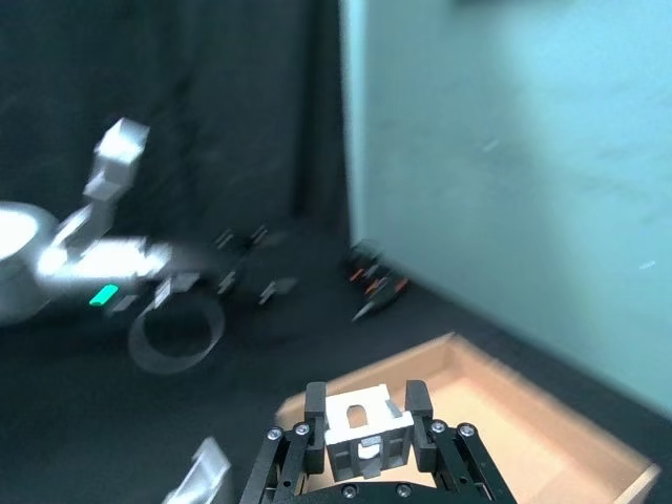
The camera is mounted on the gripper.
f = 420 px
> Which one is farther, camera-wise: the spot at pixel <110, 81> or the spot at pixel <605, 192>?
spot at pixel <110, 81>
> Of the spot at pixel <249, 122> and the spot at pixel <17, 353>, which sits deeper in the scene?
spot at pixel <249, 122>
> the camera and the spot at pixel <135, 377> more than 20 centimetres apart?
Yep.
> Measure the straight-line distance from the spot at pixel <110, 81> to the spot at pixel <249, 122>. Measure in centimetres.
28.5
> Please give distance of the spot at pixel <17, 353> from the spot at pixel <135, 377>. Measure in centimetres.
15.4
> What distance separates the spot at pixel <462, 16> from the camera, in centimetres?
79.6
